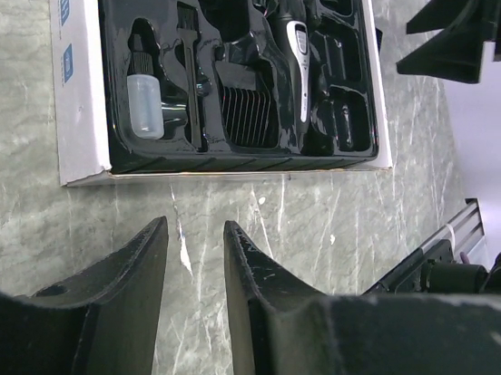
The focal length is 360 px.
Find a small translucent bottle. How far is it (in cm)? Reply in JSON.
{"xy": [145, 106], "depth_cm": 17.6}
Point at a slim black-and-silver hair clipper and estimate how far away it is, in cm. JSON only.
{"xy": [297, 33], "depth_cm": 26.6}
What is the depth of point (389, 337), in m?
0.031
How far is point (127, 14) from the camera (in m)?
0.172
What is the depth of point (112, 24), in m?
0.165
